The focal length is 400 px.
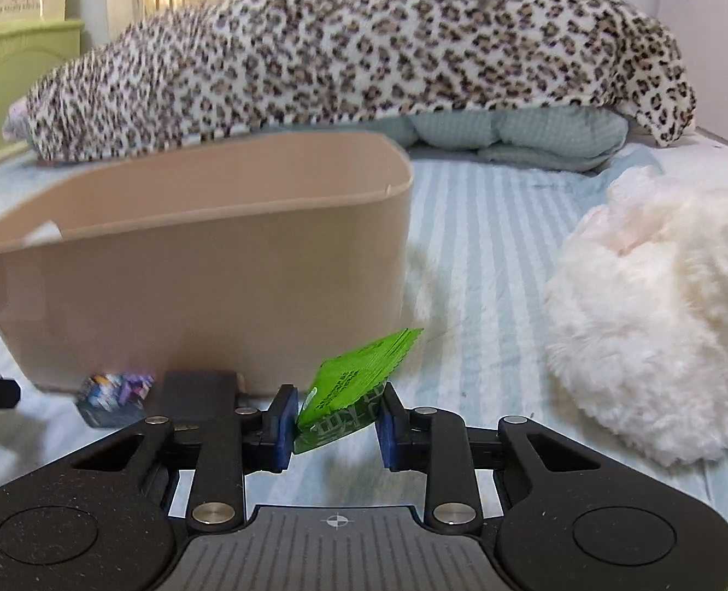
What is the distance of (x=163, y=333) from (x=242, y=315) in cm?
4.5

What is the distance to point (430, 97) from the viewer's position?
0.580 m

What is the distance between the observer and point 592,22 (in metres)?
0.458

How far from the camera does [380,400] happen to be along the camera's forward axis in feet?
0.383

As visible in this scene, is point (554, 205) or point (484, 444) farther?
point (554, 205)

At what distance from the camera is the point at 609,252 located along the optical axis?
8.76 inches

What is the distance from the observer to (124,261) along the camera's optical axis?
16.3 centimetres

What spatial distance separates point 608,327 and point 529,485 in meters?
0.134

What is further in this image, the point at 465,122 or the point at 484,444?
the point at 465,122

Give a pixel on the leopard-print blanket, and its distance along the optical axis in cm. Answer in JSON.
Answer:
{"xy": [339, 53], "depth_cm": 56.4}

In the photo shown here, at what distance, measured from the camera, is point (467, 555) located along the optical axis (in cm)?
4.8

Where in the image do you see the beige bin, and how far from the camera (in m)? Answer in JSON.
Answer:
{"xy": [207, 266], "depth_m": 0.170}

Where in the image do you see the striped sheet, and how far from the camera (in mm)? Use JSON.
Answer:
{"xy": [481, 266], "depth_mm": 350}

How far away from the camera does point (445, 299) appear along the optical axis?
0.307 metres

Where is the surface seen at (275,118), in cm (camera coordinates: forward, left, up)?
(63.8, 14.6, 30.2)

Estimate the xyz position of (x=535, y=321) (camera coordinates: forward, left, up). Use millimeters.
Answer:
(280, -126, -19)

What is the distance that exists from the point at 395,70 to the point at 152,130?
47.5 cm

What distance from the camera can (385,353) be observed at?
0.414 ft

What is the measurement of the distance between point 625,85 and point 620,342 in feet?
2.069

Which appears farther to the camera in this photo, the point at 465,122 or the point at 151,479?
the point at 465,122
